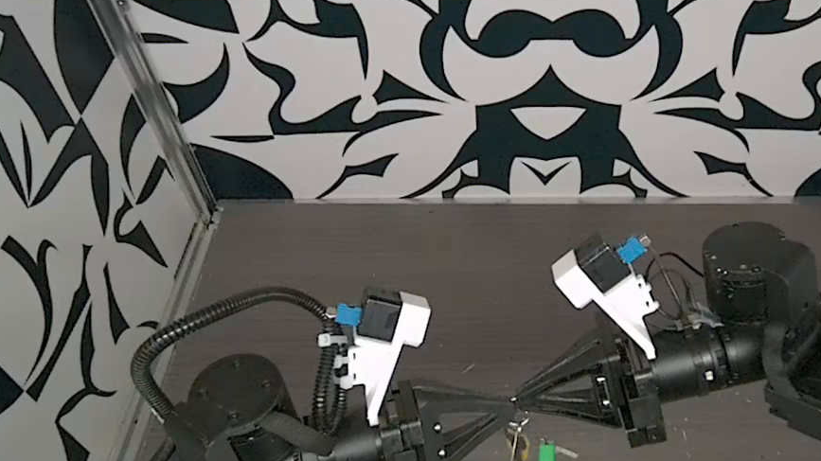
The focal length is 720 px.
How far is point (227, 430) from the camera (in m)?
0.428
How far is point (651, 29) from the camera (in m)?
1.036
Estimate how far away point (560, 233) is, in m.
1.226
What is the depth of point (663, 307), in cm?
51.7
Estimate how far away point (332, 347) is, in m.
0.493
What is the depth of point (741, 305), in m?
0.481
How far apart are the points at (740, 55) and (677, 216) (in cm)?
29.7
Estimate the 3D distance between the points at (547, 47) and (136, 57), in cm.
59.0
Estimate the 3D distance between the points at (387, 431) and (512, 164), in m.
0.803
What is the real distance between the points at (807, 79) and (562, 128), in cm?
38.1
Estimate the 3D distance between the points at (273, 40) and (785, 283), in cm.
85.5
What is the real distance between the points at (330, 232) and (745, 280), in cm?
91.0
